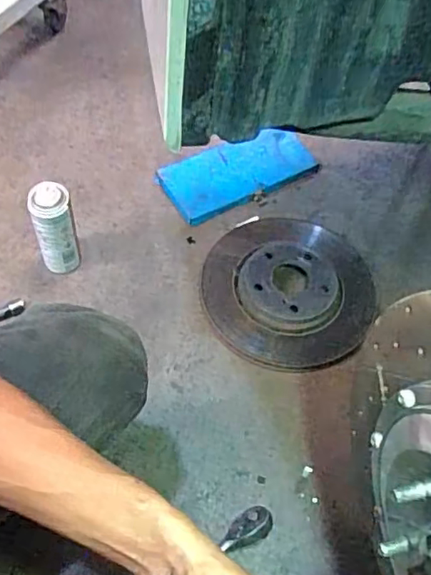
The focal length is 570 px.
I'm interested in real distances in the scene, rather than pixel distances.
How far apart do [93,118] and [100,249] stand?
32.0 centimetres

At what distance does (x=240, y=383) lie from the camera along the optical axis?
2.946 ft

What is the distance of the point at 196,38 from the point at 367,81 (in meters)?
0.199

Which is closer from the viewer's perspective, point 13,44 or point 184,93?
point 184,93

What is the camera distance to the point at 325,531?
78.8cm

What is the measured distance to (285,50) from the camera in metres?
0.529

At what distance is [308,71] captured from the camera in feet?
1.827

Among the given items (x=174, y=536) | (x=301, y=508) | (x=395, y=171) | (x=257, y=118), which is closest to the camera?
(x=174, y=536)

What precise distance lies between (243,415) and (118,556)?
505 mm

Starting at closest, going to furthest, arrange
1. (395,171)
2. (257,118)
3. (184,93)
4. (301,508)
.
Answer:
(184,93) → (257,118) → (301,508) → (395,171)

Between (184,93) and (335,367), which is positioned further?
(335,367)

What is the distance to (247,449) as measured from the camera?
842mm

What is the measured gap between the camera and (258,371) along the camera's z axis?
0.909 meters

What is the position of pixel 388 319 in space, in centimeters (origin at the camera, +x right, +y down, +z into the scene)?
(13.4, 2.7, 46.0)

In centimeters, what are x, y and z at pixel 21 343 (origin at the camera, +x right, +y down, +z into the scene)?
(-17.0, 4.9, 48.3)

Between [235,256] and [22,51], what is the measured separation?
703mm

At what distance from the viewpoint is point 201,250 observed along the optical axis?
1016 millimetres

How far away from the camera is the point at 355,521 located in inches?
31.27

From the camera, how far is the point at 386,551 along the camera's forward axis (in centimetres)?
42.9

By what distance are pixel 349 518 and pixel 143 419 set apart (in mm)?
327

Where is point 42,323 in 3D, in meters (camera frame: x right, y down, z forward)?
(-0.155, 0.033, 0.498)

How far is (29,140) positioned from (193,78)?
29.10 inches

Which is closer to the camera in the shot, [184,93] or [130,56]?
[184,93]
